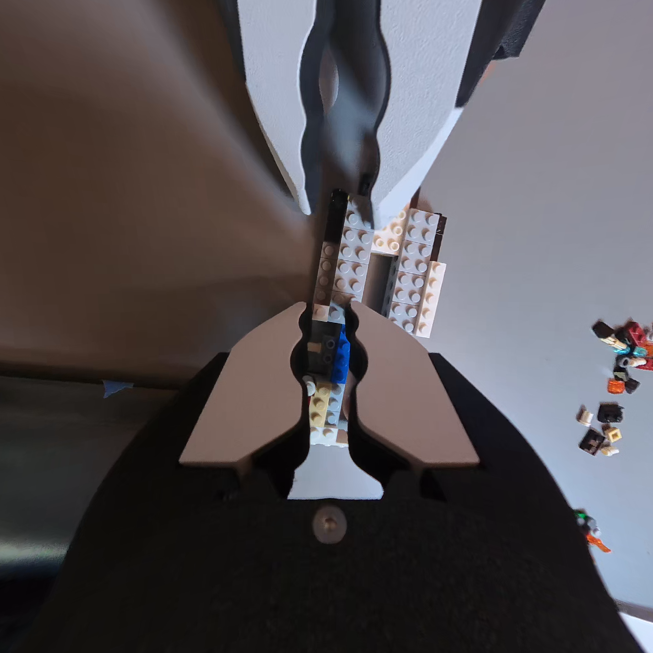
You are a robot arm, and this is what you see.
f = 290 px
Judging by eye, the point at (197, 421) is seventy-three millimetres from the camera.
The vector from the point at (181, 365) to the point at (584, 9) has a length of two hundred ninety-seven millimetres.
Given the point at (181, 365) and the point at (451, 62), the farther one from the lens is the point at (181, 365).
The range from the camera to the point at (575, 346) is one hundred ninety-two millimetres.
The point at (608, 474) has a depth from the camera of two hundred fifteen millimetres.
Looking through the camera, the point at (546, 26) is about one hundred fifty-four millimetres away.
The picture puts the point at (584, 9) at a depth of one hundred fifty-five millimetres.
